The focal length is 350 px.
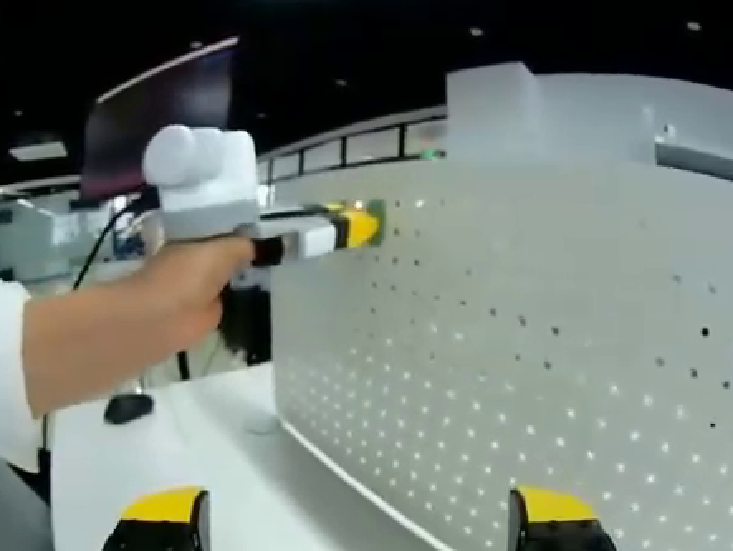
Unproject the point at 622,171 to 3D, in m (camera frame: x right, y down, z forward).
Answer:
(0.157, -0.072, 0.168)

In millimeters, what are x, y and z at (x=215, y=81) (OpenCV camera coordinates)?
(-327, -450, 651)

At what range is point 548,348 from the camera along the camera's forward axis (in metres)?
0.212

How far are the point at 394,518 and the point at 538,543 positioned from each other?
0.336 metres

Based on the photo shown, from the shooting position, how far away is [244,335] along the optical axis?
2.617 metres

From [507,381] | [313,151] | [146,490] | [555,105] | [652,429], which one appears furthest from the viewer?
[313,151]

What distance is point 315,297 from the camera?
0.417m

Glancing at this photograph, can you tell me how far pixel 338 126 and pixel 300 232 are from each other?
15.228 ft

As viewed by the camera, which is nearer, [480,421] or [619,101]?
[480,421]

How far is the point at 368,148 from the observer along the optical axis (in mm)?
4462

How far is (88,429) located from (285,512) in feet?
1.247

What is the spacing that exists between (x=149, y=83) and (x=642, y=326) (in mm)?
1047

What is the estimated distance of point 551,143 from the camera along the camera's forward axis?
233.0cm

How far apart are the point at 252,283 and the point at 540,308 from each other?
2877mm

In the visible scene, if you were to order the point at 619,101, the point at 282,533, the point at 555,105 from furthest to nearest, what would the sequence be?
the point at 555,105 > the point at 619,101 > the point at 282,533

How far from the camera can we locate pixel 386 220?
0.321m

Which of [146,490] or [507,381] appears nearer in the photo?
[507,381]

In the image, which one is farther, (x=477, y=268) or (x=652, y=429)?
(x=477, y=268)

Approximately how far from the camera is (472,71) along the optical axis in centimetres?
257.6

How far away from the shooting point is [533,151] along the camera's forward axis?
2.357 m

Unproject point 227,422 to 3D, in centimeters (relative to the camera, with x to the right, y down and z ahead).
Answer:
(-22.7, 23.3, 50.0)

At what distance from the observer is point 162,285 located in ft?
0.650

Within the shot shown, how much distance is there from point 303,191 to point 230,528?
404mm
